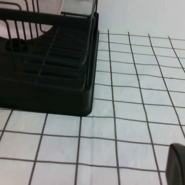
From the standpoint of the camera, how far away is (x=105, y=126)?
1.156 ft

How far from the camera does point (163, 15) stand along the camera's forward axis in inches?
22.87

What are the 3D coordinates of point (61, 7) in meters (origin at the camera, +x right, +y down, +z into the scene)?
(-0.064, -0.173, 0.479)

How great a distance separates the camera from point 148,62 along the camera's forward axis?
0.51 metres

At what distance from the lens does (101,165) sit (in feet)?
1.00

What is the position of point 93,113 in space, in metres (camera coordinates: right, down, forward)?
(0.002, 0.033, 0.368)

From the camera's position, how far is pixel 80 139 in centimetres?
32.9

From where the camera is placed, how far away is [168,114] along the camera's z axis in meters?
0.39

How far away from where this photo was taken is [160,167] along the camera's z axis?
31.3cm

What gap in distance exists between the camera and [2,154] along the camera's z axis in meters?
0.30

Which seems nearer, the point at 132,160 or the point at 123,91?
the point at 132,160

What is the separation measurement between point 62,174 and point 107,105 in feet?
0.46

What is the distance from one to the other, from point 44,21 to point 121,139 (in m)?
0.19

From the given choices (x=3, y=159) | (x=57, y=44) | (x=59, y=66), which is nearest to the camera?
(x=3, y=159)

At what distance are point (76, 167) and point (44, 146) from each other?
2.10 inches

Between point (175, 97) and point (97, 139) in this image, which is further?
point (175, 97)

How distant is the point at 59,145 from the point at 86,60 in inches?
4.96

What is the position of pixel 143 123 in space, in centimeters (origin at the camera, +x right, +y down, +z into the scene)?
(8.0, 4.9, 36.6)

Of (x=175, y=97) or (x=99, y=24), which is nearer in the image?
(x=175, y=97)

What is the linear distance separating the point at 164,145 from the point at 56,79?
186mm

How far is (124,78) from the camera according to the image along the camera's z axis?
1.475 feet

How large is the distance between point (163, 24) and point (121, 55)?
0.554ft

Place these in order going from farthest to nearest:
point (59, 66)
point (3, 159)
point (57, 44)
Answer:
1. point (57, 44)
2. point (59, 66)
3. point (3, 159)
